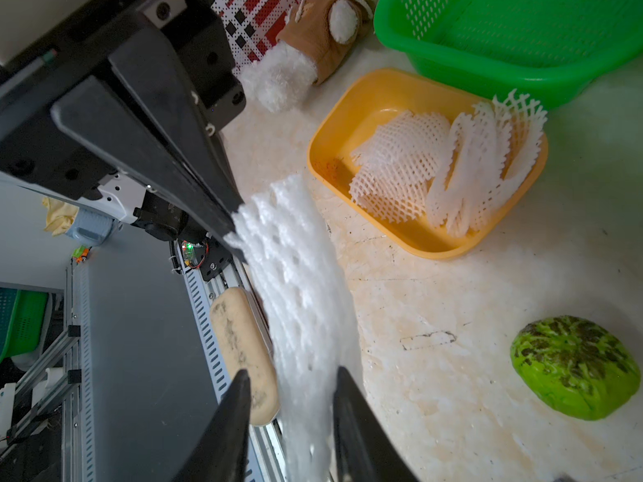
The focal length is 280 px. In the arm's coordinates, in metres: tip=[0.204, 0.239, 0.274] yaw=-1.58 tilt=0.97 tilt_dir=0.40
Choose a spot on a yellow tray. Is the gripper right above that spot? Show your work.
Yellow tray: pixel (388, 92)
Going straight down, the gripper lands at: (287, 389)
Offset right in the image ≈ 0.029 m
Offset up in the image ≈ 0.328 m
Image right, in the arm's axes = (cos(yaw), sin(yaw)) = (cos(-1.58), sin(-1.58)) = (-0.009, -1.000)
Image up, in the arm's axes = (-sin(yaw), cos(yaw)) = (1.000, -0.009)
Move = offset right × image right + offset up × image up = 0.029 × (-0.009, -1.000) + 0.328 × (1.000, -0.009) = (0.328, -0.032) m
Goal = tip + move = (0.204, 0.239) + (0.328, -0.032) = (0.532, 0.207) m
Distance to move = √(0.328² + (-0.032)²) = 0.330 m
Lined up (within 0.02 m)? 0.330 ≥ 0.02, so no
